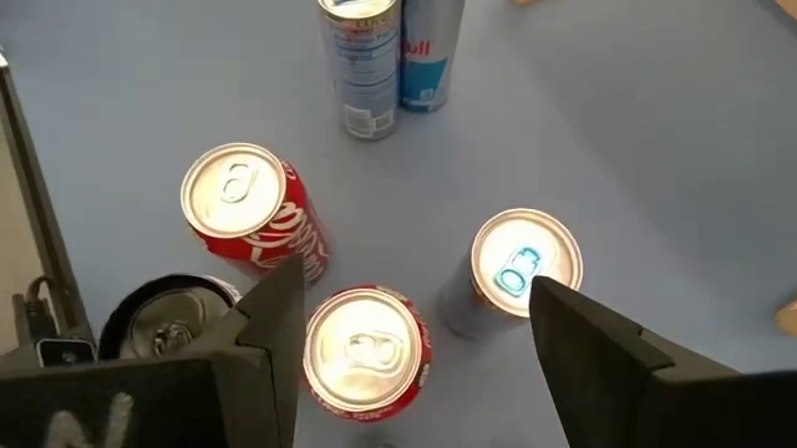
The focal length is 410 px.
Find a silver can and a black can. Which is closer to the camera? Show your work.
Silver can: at (361, 23), depth ≈ 24.0 cm
Black can: at (178, 304), depth ≈ 15.7 cm
Comparison: 15.7 < 24.0
Answer: black can
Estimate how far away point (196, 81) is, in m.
0.378
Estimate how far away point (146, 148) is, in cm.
35.1
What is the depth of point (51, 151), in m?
0.347
